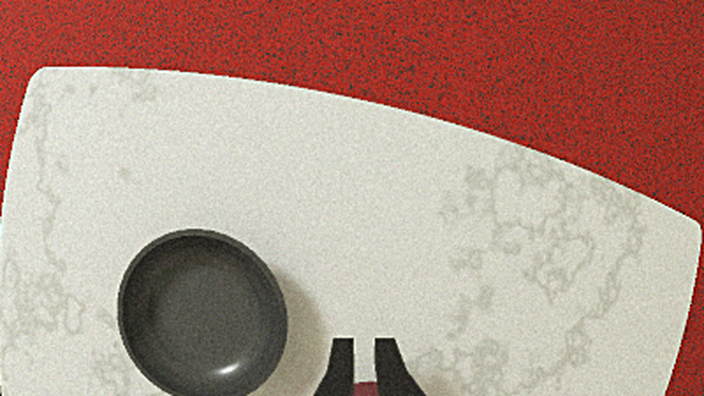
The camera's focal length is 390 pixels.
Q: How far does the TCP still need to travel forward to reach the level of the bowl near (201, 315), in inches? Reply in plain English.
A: The along-axis distance from the fingertips to the bowl near (201, 315) works out to 0.8 in.
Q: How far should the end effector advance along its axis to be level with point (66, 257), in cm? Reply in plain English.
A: In the gripper's forward direction, the gap from the tips to point (66, 257) measures 2.7 cm.
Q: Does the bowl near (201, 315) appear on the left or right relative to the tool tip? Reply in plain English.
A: The side of the gripper that the bowl near (201, 315) is on is the left.
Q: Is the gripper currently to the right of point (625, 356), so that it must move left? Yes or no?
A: no
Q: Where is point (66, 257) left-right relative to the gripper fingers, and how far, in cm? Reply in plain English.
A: I need to move sideways to line up with point (66, 257), and the move is 16.1 cm left.
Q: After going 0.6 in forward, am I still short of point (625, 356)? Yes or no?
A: yes
